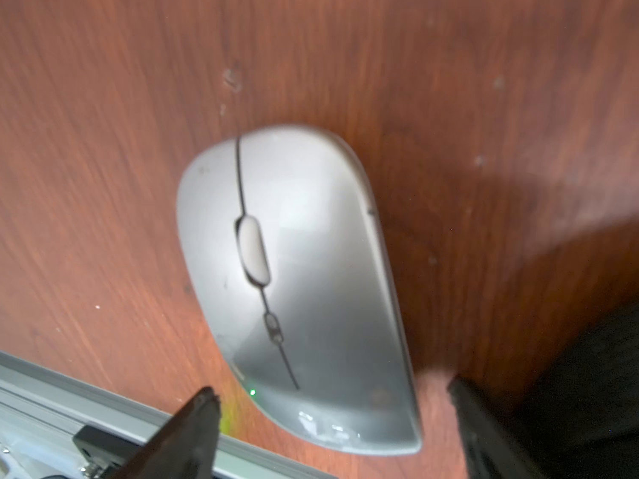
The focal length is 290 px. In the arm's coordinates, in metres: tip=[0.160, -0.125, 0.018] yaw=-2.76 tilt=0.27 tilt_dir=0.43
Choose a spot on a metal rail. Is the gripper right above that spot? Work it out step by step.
Metal rail: at (25, 388)
Where the gripper would land: (339, 393)
Offset right in the image ≈ -0.258 m
Offset up in the image ≈ -0.114 m
Image right, in the arm's axes = (cos(yaw), sin(yaw)) = (cos(-2.76), sin(-2.76)) = (-0.928, -0.372)
Image up, in the arm's axes = (-sin(yaw), cos(yaw)) = (0.372, -0.928)
Move = offset right × image right + offset up × image up = -0.258 × (-0.928, -0.372) + (-0.114) × (0.372, -0.928) = (0.197, 0.202) m
Goal = tip + move = (0.160, -0.125) + (0.197, 0.202) = (0.357, 0.077) m
Distance to move = √(0.197² + 0.202²) = 0.282 m
Lined up (within 0.02 m)? 0.282 ≥ 0.02, so no
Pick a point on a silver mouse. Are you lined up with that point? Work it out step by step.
Silver mouse: at (291, 277)
Where the gripper would land: (339, 393)
Offset right in the image ≈ -0.012 m
Offset up in the image ≈ 0.046 m
Image right, in the arm's axes = (cos(yaw), sin(yaw)) = (cos(-2.76), sin(-2.76)) = (-0.928, -0.372)
Image up, in the arm's axes = (-sin(yaw), cos(yaw)) = (0.372, -0.928)
Move = offset right × image right + offset up × image up = -0.012 × (-0.928, -0.372) + 0.046 × (0.372, -0.928) = (0.028, -0.038) m
Goal = tip + move = (0.160, -0.125) + (0.028, -0.038) = (0.188, -0.163) m
Distance to move = √(0.028² + (-0.038)²) = 0.047 m
Lined up (within 0.02 m)? 0.047 ≥ 0.02, so no
